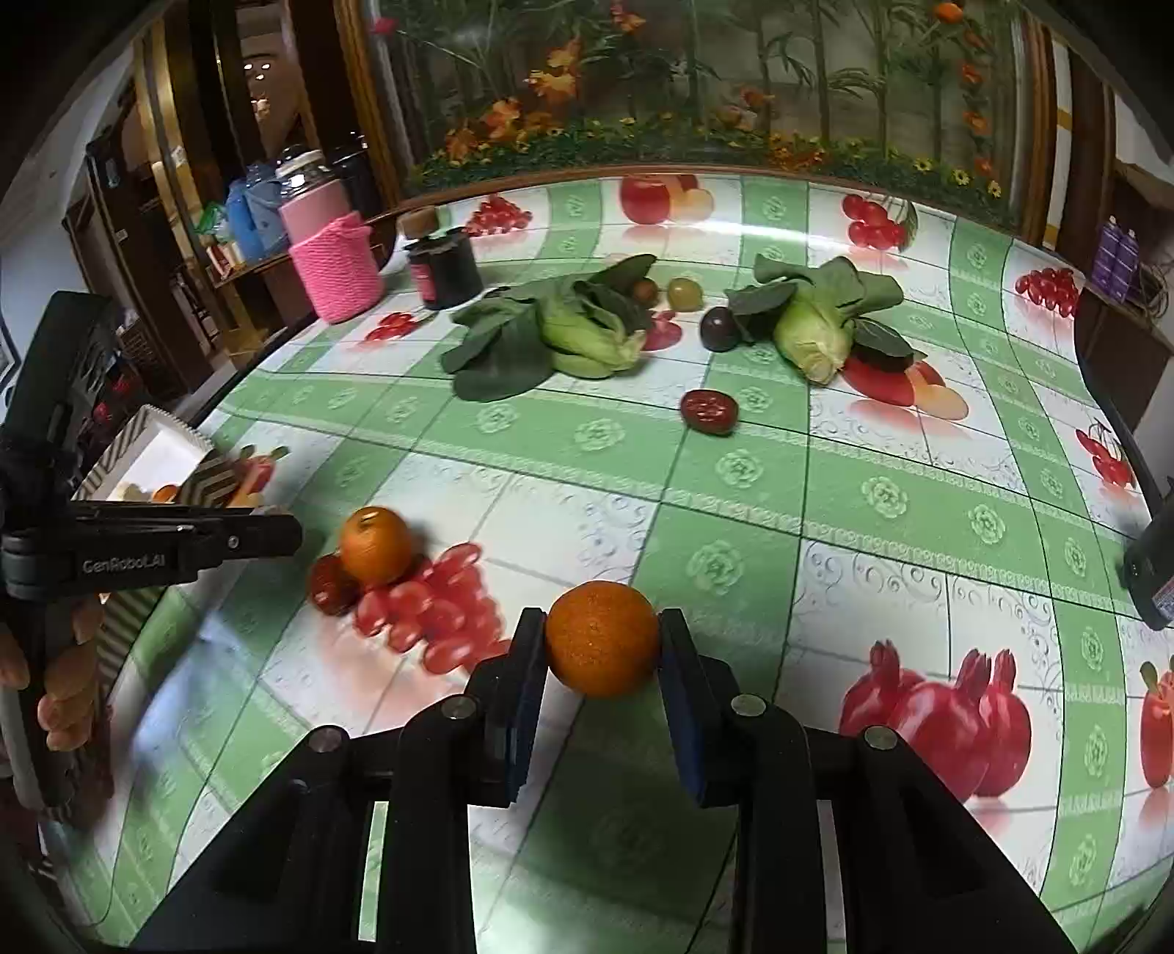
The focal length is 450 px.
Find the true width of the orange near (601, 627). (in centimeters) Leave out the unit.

2.7

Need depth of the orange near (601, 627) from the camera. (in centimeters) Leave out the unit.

10.2

